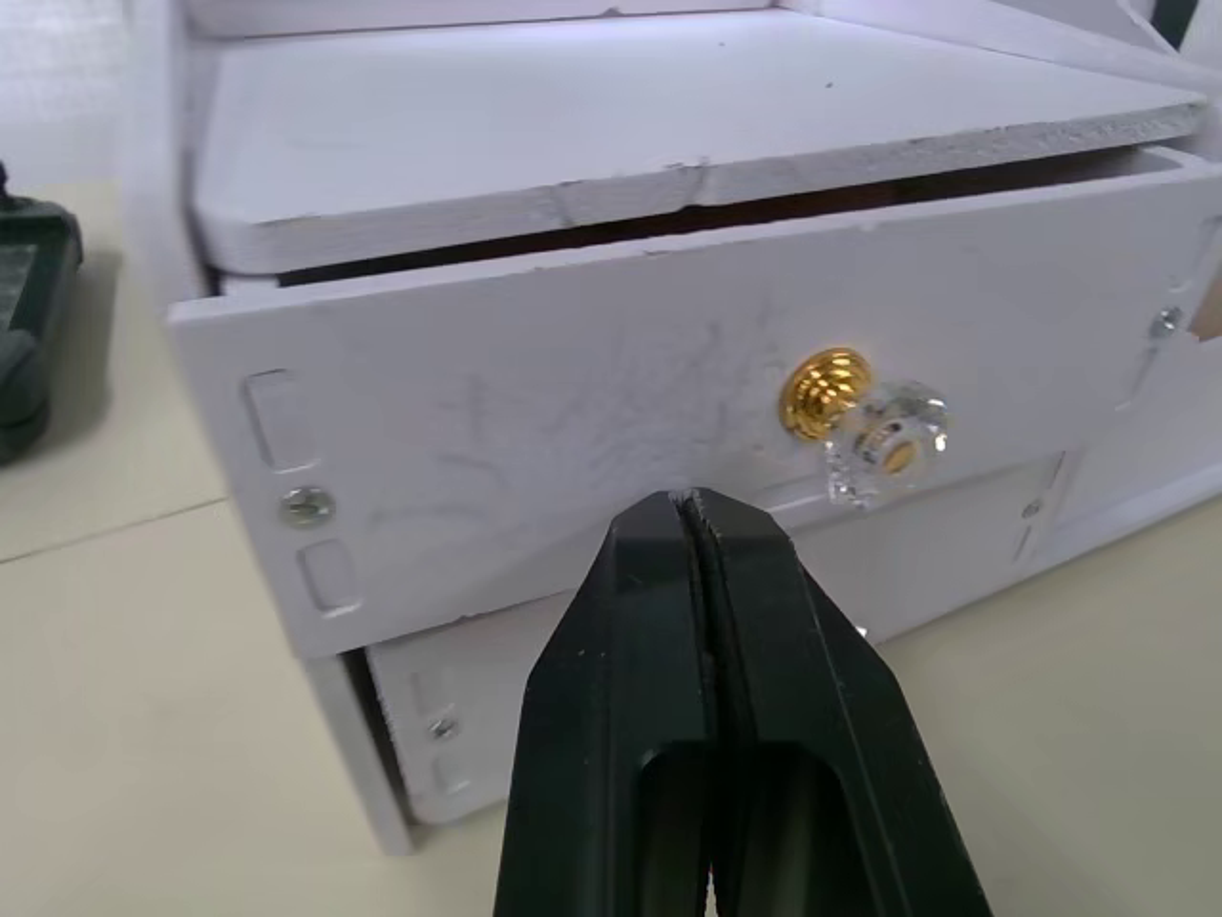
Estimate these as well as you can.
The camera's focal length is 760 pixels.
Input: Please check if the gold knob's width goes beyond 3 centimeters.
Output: No.
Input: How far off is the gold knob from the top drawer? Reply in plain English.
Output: Straight line: 3.5 centimeters.
